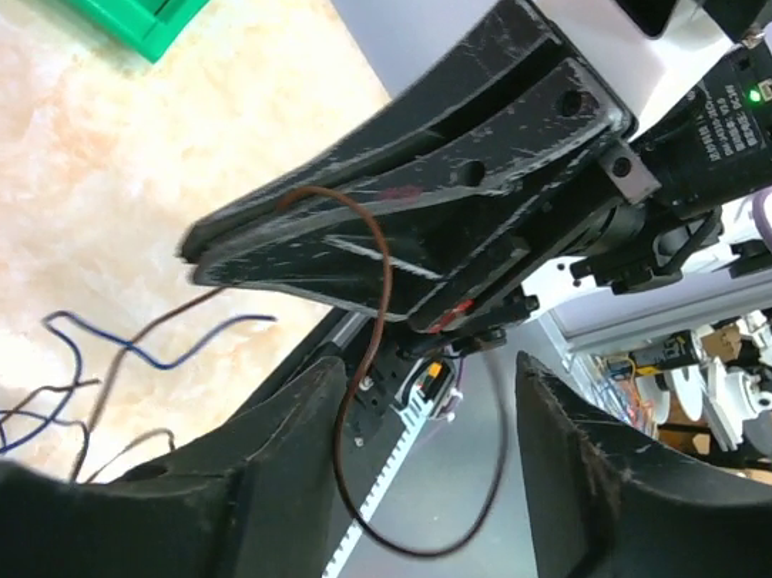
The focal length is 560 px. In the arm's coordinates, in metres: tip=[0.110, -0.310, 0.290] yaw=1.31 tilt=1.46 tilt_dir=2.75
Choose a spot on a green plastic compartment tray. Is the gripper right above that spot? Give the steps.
Green plastic compartment tray: at (140, 12)
Going straight down, the gripper lands at: (59, 495)
Error right in the image ≈ -0.066 m (as if seen from straight overhead; perspective puts the point's pixel right of the landing spot)
Error up in the image ≈ 0.316 m
Image right, in the arm's axes = (cos(yaw), sin(yaw)) = (cos(1.31), sin(1.31)) = (0.258, 0.966)
Image up, in the arm's axes = (-sin(yaw), cos(yaw)) = (-0.966, 0.258)
Move = error right · image right + error up · image up = -0.066 · (0.258, 0.966) + 0.316 · (-0.966, 0.258) = (-0.322, 0.018) m
Target = tip + move = (0.110, -0.310) + (-0.322, 0.018) = (-0.212, -0.292) m
Distance to move = √((-0.322)² + 0.018²) = 0.323 m
Lined up (within 0.02 m)? 0.323 ≥ 0.02, so no
